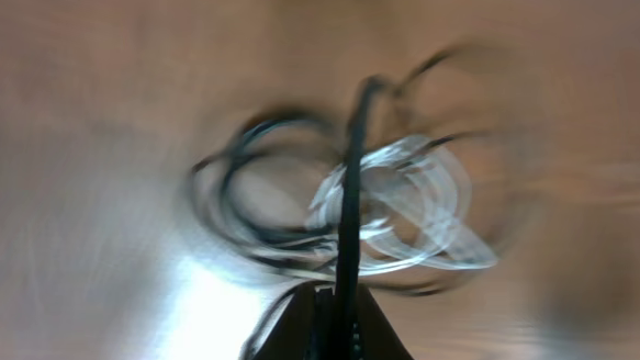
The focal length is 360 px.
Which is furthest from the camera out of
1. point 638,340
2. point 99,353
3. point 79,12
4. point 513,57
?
point 638,340

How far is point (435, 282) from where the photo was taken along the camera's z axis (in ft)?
1.10

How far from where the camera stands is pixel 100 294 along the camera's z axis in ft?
0.88

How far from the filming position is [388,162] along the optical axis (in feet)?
0.97

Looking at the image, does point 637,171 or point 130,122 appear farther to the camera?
point 637,171

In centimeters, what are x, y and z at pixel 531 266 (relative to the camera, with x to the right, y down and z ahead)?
(22.0, 8.9, 36.0)

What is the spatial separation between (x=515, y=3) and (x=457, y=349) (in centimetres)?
33.2

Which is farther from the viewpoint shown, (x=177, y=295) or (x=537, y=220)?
(x=537, y=220)

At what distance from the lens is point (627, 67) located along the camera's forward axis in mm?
328

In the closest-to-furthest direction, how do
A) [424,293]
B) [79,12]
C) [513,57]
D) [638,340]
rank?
[79,12], [513,57], [424,293], [638,340]

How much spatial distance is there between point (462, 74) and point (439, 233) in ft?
0.46

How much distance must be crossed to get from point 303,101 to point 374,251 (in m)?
0.14

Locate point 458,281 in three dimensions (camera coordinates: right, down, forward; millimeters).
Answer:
(135, 99, 342)

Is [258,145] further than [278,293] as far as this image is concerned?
No

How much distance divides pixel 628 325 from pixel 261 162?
485mm

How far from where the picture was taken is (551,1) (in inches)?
11.59

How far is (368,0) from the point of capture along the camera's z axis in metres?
0.26

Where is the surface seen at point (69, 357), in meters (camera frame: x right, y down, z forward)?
(-0.187, 0.133, 0.273)

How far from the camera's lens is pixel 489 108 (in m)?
0.30

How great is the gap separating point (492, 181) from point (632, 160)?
174 millimetres

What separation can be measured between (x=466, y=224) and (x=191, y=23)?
0.28m

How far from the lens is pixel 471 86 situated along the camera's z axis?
29.6 centimetres

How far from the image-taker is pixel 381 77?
277mm
